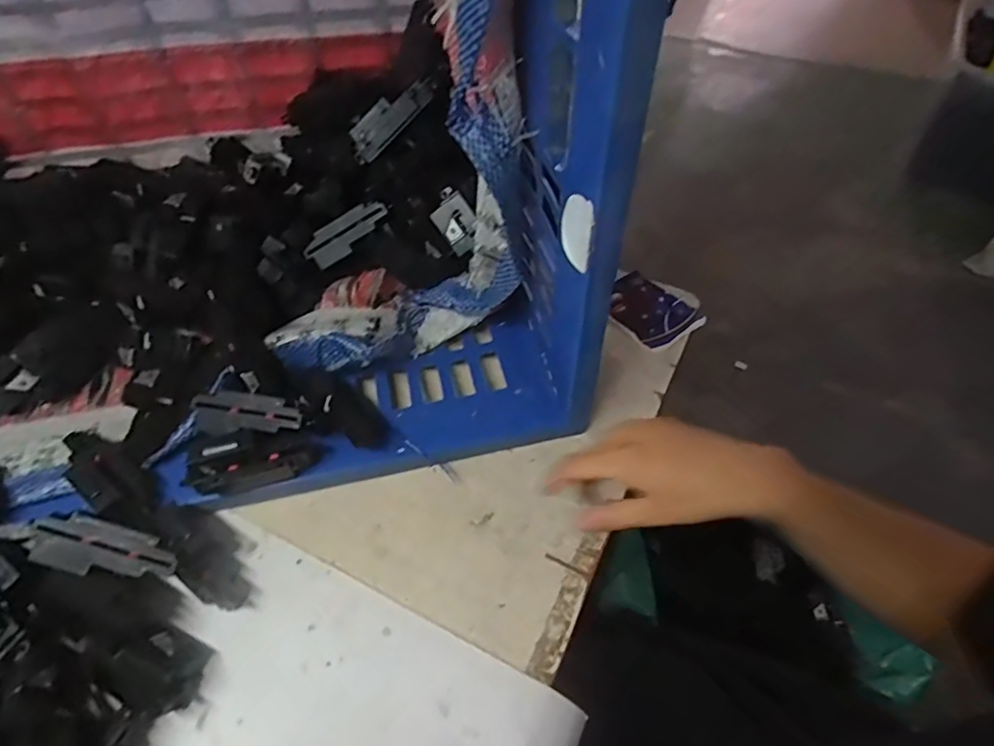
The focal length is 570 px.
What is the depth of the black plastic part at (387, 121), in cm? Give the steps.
Endpoints: (430, 78), (355, 156)
True size ≈ 10.8 cm
Size in the image = sqrt((430 - 355)^2 + (156 - 78)^2) = 108 px
Depth = focal length * true size / size in the image = 570 * 10.8 / 108 = 57.0 cm
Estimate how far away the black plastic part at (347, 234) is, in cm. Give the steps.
Endpoints: (306, 259), (385, 206)
True size ≈ 9.6 cm
Size in the image = sqrt((385 - 306)^2 + (259 - 206)^2) = 95 px
Depth = focal length * true size / size in the image = 570 * 9.6 / 95 = 57.6 cm
